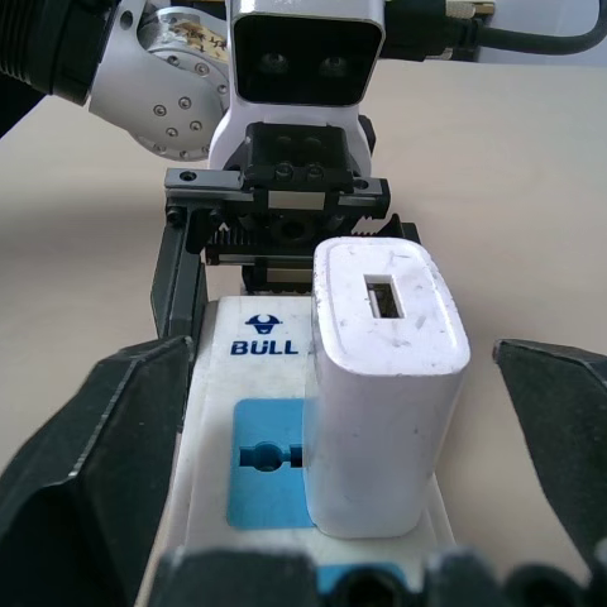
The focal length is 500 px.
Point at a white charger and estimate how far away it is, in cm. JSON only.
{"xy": [385, 380], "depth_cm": 8.1}
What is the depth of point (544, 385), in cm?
8.6
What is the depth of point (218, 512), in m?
0.10
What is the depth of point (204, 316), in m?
0.15
